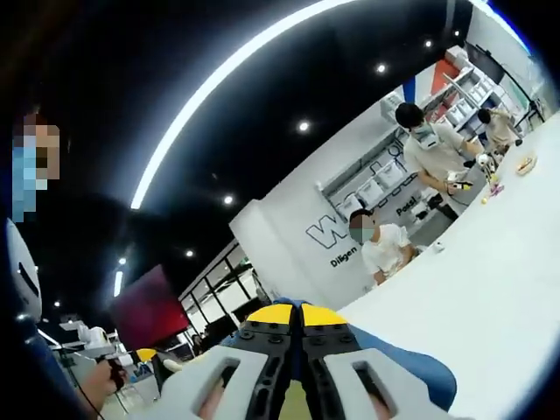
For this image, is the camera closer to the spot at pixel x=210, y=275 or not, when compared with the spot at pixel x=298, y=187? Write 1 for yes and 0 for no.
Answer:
0
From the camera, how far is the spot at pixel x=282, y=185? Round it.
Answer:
It's roughly 3.2 m from the lens.
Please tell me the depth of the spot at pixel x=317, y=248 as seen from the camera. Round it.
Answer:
Roughly 3.0 m.
